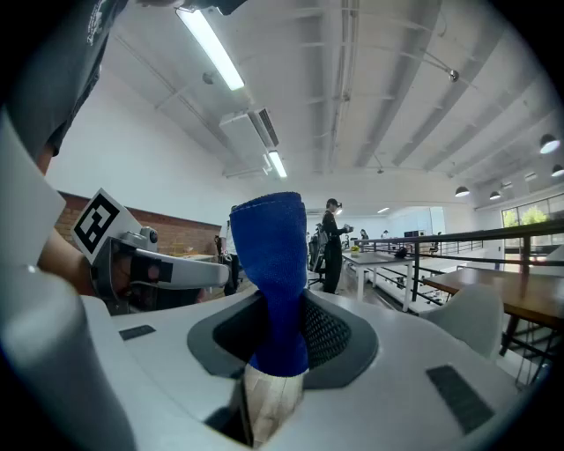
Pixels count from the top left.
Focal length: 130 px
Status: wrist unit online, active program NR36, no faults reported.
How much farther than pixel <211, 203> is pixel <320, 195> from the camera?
6.3ft
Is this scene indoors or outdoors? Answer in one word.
Indoors
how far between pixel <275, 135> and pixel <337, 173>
10.7ft
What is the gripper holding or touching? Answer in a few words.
A blue cloth item
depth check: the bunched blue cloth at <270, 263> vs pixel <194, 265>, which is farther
Pixel <194, 265>
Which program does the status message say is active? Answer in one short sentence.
The active program is NR36.
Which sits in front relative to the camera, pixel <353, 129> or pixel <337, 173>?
Pixel <353, 129>
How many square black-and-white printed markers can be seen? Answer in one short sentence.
There is one black-and-white marker.
